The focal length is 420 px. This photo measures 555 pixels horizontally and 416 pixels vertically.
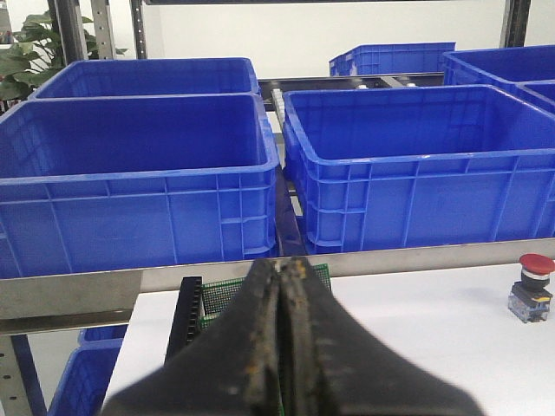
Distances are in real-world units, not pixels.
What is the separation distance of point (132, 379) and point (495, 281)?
48.0cm

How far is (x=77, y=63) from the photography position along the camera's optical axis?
40.38 inches

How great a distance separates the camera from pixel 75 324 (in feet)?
2.02

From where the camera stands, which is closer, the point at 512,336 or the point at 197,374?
the point at 197,374

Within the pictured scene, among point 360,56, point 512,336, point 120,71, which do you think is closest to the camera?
point 512,336

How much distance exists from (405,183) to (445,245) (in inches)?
4.99

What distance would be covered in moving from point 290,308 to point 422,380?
4.0cm

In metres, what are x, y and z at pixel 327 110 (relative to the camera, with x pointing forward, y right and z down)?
(0.824, 0.095, -0.152)

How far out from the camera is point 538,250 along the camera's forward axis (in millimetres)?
641

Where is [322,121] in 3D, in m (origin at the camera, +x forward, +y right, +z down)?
(0.832, 0.086, -0.131)

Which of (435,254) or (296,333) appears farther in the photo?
(435,254)

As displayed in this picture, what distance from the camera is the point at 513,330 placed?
49.7cm

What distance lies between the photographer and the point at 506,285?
22.94 inches

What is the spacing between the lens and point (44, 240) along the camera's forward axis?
1.823 feet

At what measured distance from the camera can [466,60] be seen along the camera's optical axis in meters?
1.12

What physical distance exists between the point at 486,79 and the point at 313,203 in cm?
58.4

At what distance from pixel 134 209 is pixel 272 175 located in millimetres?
181

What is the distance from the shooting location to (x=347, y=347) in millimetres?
69

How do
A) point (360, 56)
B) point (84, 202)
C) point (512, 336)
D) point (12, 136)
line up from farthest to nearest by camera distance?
point (360, 56), point (12, 136), point (84, 202), point (512, 336)

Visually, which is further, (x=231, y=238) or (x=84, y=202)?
(x=231, y=238)

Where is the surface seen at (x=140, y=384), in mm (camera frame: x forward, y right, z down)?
(56, -18, 25)

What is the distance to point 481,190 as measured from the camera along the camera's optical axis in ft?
1.94

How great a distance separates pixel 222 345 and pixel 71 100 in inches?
31.87
